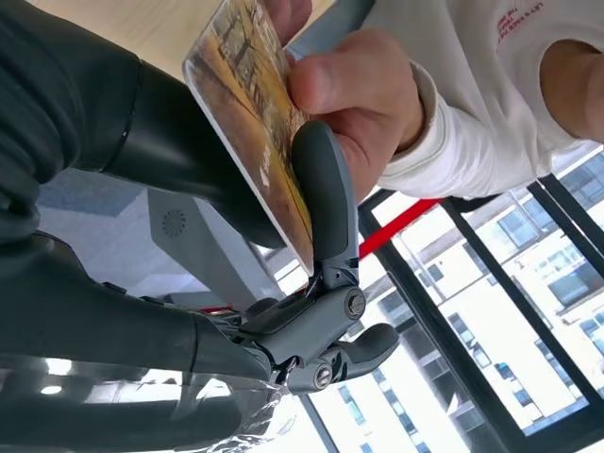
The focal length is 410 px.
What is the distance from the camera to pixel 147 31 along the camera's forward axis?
466mm

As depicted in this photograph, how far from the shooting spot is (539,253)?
2856 mm

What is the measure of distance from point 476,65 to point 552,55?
0.381 ft

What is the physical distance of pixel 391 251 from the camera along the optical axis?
327.7 cm

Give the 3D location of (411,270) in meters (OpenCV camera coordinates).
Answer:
(0.883, 0.351, 3.207)

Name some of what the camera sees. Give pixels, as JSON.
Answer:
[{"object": "card", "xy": [251, 112]}]

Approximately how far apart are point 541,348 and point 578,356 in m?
0.230

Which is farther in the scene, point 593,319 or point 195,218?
point 593,319

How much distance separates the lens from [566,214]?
2690 mm

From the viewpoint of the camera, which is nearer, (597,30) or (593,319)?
(597,30)

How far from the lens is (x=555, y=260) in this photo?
280.0 centimetres

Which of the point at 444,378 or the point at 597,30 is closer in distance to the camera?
the point at 597,30

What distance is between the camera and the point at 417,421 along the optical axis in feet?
10.865

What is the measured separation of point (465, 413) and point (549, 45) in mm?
3192

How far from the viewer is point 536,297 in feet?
9.254

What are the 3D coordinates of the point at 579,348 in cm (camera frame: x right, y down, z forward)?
(189.7, 83.4, 263.9)

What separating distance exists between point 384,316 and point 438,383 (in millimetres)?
693

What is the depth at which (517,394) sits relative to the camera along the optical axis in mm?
2785
